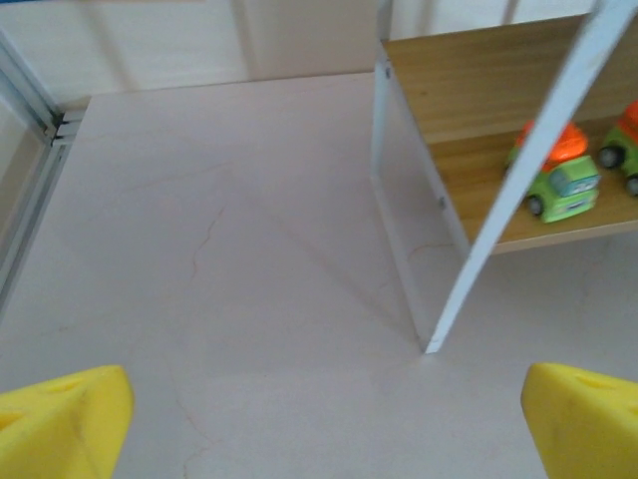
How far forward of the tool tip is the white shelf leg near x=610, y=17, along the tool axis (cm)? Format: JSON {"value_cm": 4.6}
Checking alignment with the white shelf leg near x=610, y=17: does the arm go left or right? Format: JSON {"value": "right"}
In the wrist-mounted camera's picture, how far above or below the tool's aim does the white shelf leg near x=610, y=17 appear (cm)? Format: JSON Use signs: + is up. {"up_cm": 8.0}
